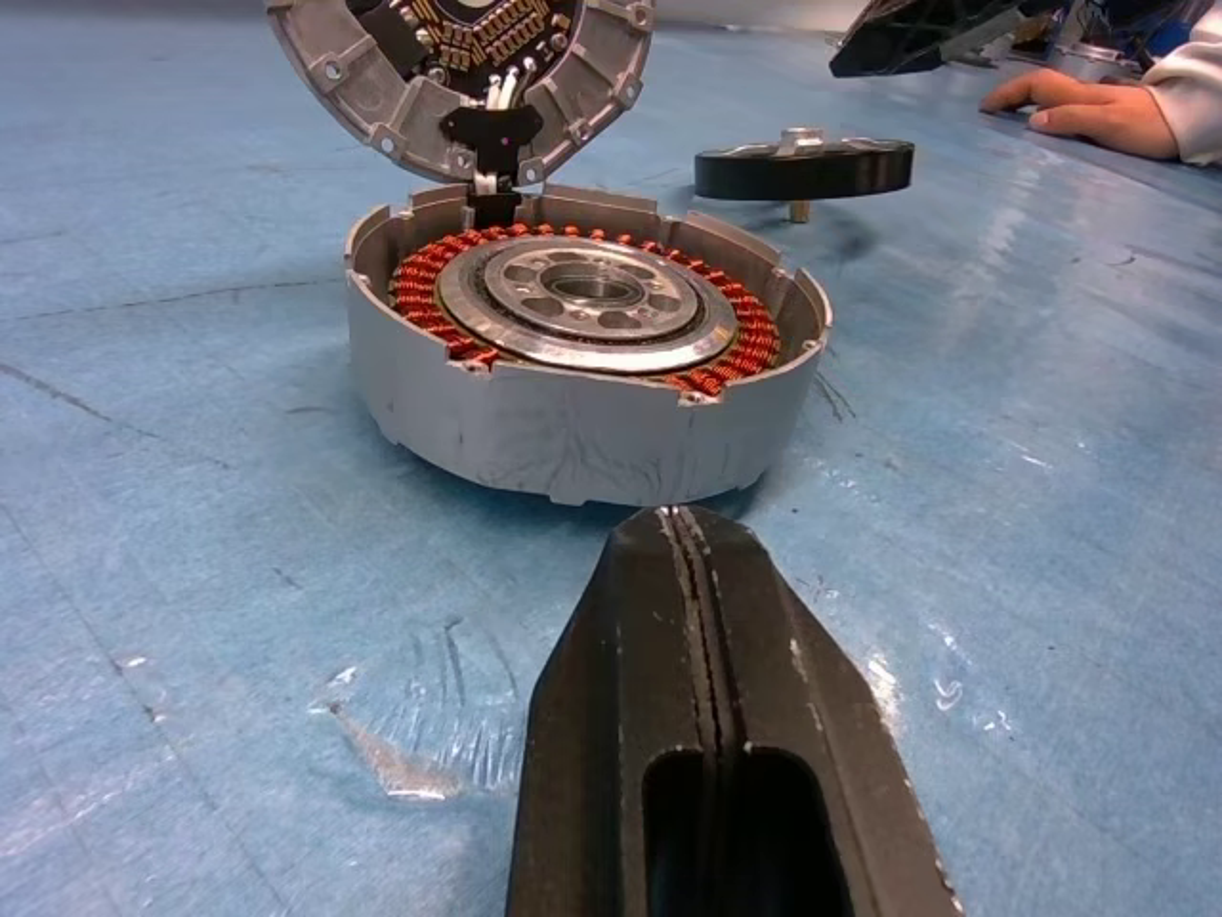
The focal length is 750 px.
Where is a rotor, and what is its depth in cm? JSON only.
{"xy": [802, 165], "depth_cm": 26.2}
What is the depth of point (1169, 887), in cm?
9.8
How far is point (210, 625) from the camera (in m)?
0.11
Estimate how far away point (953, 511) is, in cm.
16.0
